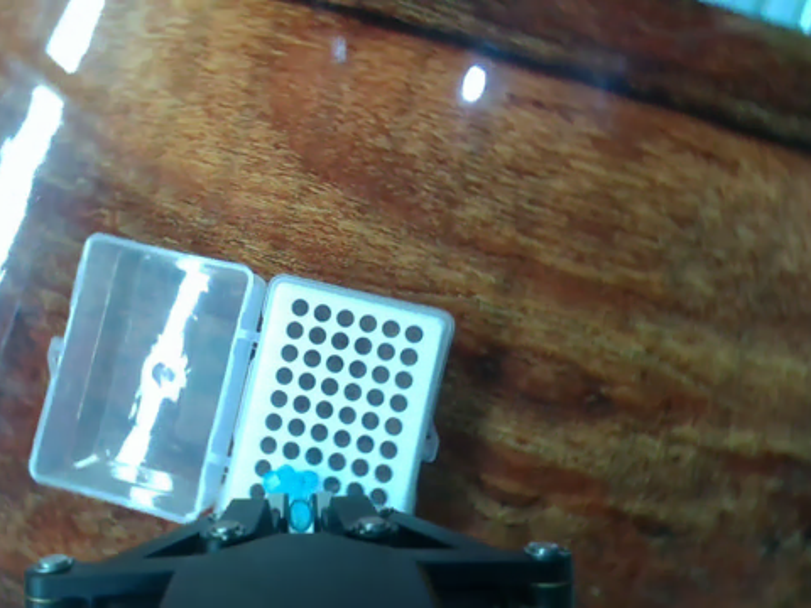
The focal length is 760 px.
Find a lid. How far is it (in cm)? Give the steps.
Pixel: (132, 439)
Edge pixels: (118, 503), (181, 254)
Apparent size = sqrt((181 - 118)**2 + (503 - 254)**2) = 257 px
Physical size ~ 13.3 cm
Depth = focal length * physical size / apparent size = 760 * 13.3 / 257 = 39.3 cm
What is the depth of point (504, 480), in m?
0.39
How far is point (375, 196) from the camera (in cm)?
40.2
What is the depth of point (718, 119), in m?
0.40
